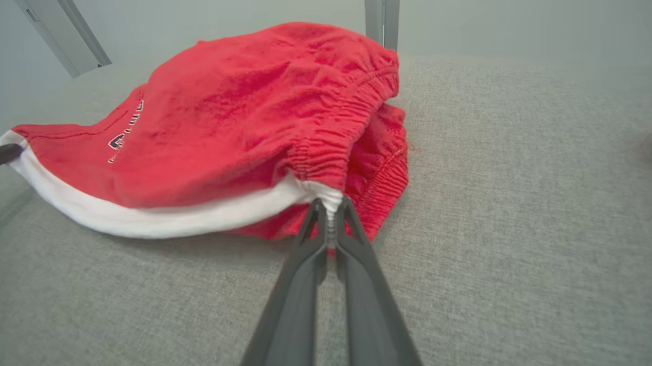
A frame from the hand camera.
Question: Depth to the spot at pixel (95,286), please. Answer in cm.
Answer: Roughly 15.1 cm

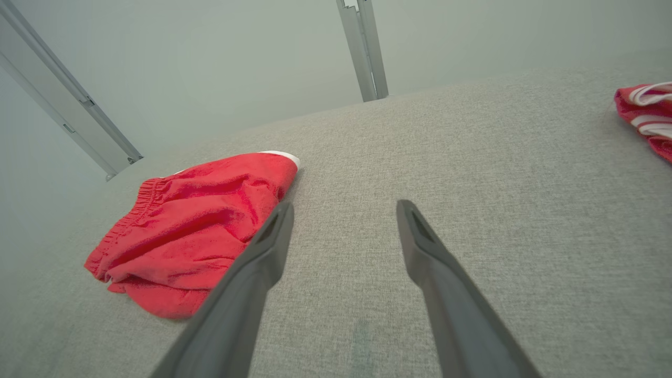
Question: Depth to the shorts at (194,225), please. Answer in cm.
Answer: Roughly 21.4 cm

